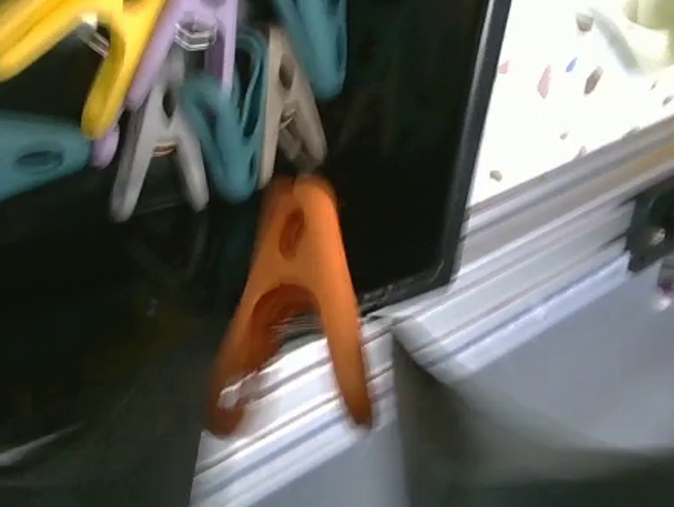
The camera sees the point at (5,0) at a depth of 15 cm.
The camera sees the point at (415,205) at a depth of 19 cm.
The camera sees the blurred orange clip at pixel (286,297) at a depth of 13 cm.
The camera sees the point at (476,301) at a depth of 35 cm.
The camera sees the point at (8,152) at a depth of 16 cm.
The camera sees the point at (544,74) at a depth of 29 cm.
